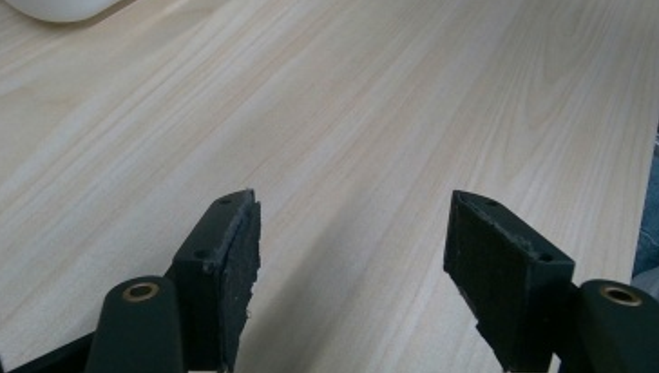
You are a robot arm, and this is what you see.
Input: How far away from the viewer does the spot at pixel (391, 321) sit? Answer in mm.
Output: ~147 mm
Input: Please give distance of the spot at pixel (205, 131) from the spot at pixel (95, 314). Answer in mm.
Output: ~81 mm
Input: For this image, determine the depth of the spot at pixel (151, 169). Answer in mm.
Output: ~152 mm
